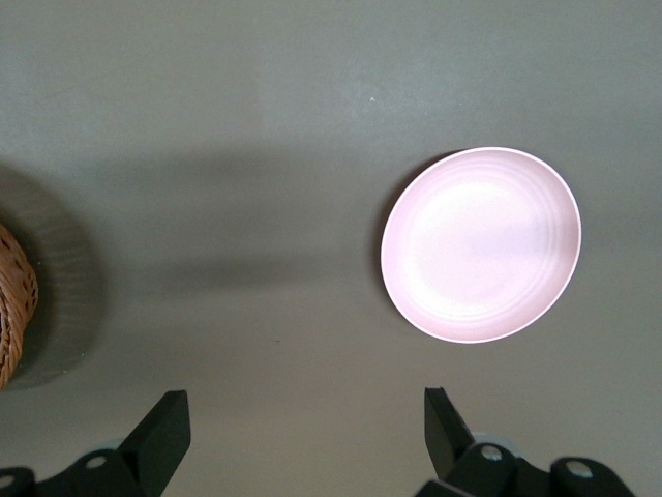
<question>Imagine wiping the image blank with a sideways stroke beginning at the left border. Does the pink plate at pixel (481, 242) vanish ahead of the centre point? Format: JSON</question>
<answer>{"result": "no"}</answer>
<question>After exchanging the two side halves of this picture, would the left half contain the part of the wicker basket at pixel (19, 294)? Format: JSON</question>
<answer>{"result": "no"}</answer>
